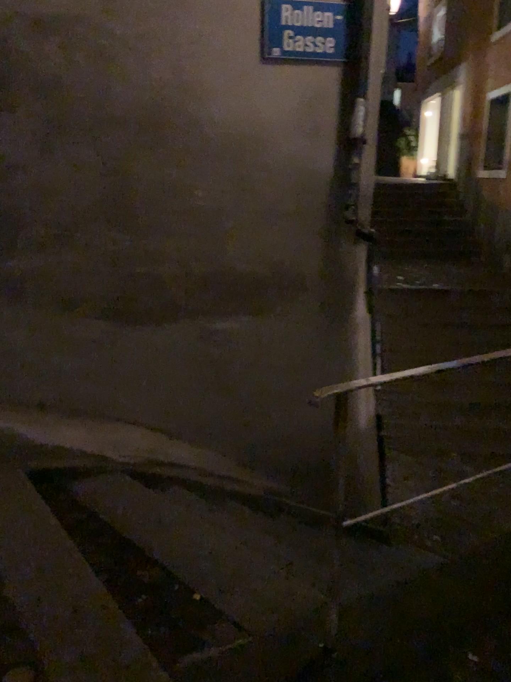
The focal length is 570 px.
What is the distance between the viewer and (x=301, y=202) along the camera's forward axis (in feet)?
11.0

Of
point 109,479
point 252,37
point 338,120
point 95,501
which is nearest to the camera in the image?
point 95,501

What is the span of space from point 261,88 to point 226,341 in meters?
1.47

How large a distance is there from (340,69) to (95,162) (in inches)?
57.0

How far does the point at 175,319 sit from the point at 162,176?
2.74 feet

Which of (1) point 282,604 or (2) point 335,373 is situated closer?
(1) point 282,604

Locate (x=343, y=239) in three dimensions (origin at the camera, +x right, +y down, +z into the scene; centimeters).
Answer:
(54, -57, 346)

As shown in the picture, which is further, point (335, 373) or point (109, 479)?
point (335, 373)

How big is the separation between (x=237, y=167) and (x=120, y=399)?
155 centimetres

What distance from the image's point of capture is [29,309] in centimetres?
322

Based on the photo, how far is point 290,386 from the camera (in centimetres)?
369

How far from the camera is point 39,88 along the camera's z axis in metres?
2.91

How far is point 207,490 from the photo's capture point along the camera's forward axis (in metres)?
3.18

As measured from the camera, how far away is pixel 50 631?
1.69m

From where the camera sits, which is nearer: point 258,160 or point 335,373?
point 258,160

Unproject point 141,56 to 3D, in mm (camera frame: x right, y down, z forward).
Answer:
(-591, -1446, 2953)

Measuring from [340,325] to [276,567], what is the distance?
175 cm

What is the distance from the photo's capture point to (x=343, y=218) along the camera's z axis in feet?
11.2

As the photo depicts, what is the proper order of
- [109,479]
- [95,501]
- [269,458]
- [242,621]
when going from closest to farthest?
[242,621] → [95,501] → [109,479] → [269,458]

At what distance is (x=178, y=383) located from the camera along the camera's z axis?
3518 mm

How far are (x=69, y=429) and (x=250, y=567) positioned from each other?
1.52 m

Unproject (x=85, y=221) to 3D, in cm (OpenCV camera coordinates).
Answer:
(-94, -62, 313)

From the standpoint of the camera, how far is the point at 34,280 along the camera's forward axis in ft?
10.4
